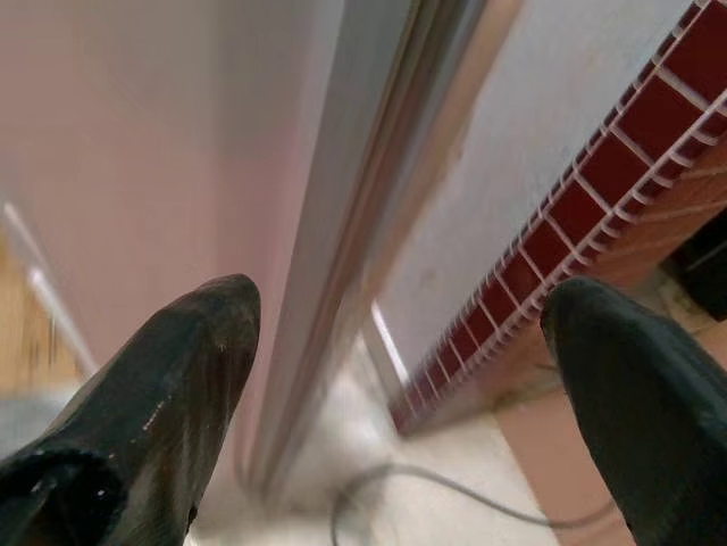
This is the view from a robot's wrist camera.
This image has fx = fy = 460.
**Which is at a greater distance from the camera, the spot at pixel (602, 125) or the spot at pixel (609, 474)?**
It's the spot at pixel (602, 125).

**Quick one: depth of the spot at pixel (634, 149)? A rough figure will do.**
Roughly 14 in.

**Straight-line distance, the spot at pixel (503, 458) to the spot at pixel (609, 474)? A rough figure will do.**
Roughly 35 in.

